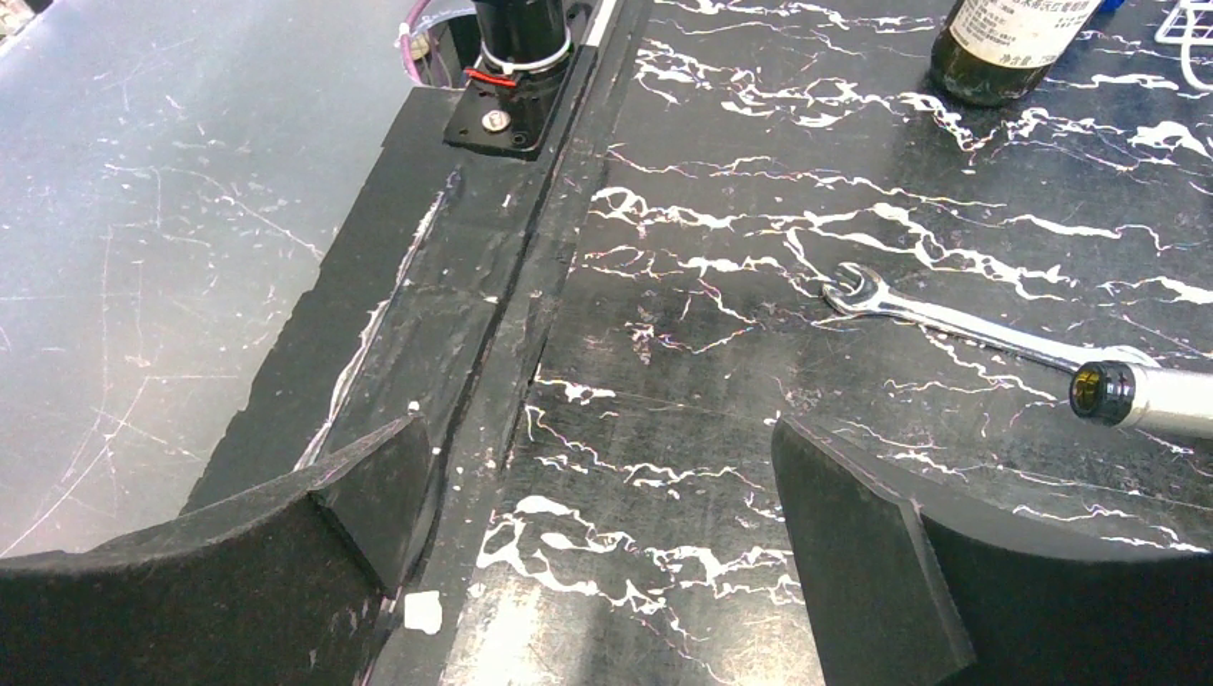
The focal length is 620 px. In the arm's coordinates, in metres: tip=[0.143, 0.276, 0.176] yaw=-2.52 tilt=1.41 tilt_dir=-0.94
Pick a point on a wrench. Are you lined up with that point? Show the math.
Wrench: pixel (861, 296)
Going straight down, the gripper lands at: (612, 567)
Offset right in the picture ≈ 0.144 m
Offset up in the picture ≈ 0.143 m
Picture right, in the arm's axes = (cos(yaw), sin(yaw)) = (cos(-2.52), sin(-2.52)) = (-0.813, -0.582)
Picture up, in the arm's axes = (-sin(yaw), cos(yaw)) = (0.582, -0.813)
Move = offset right × picture right + offset up × picture up = 0.144 × (-0.813, -0.582) + 0.143 × (0.582, -0.813) = (-0.034, -0.200) m
Goal = tip + move = (0.143, 0.276) + (-0.034, -0.200) = (0.109, 0.076) m
Length of the move = √((-0.034)² + (-0.200)²) = 0.203 m
Lined up (within 0.02 m)? 0.203 ≥ 0.02, so no
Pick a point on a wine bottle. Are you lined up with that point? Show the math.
Wine bottle: pixel (1004, 39)
Going straight down, the gripper lands at: (612, 567)
Offset right in the picture ≈ 0.245 m
Offset up in the picture ≈ 0.289 m
Picture right, in the arm's axes = (cos(yaw), sin(yaw)) = (cos(-2.52), sin(-2.52)) = (-0.813, -0.582)
Picture up, in the arm's axes = (-sin(yaw), cos(yaw)) = (0.582, -0.813)
Move = offset right × picture right + offset up × picture up = 0.245 × (-0.813, -0.582) + 0.289 × (0.582, -0.813) = (-0.031, -0.378) m
Goal = tip + move = (0.143, 0.276) + (-0.031, -0.378) = (0.112, -0.102) m
Length of the move = √((-0.031)² + (-0.378)²) = 0.379 m
Lined up (within 0.02 m)? 0.379 ≥ 0.02, so no
